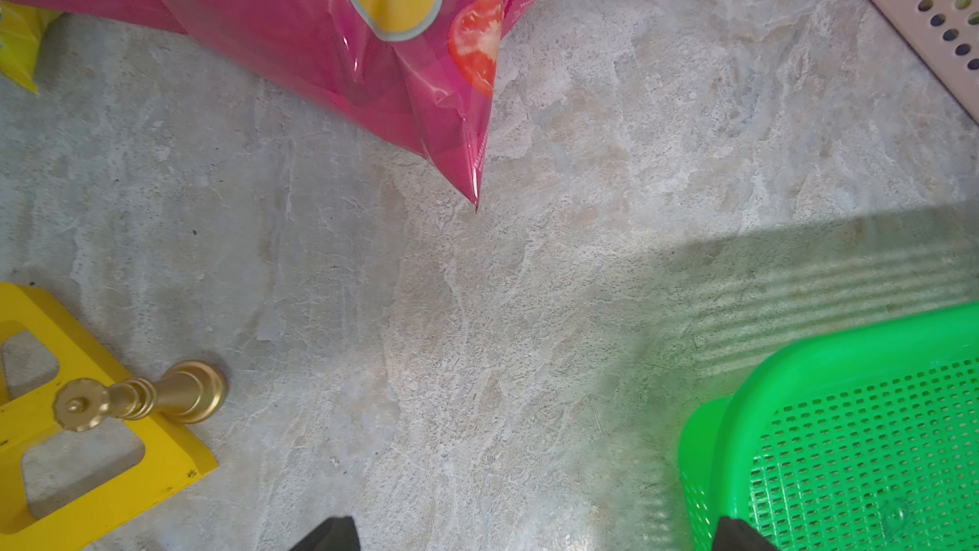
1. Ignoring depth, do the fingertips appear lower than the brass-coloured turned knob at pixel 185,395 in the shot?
Yes.
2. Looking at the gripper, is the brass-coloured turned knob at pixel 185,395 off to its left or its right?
Left.
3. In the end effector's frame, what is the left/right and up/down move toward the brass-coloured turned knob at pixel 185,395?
17.1 cm to the left, 3.1 cm down.
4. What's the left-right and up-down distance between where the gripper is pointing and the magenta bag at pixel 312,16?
9.0 cm to the left, 11.6 cm up.
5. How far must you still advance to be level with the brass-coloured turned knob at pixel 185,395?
8.7 cm.
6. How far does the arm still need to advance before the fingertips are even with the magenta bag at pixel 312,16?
12.5 cm.
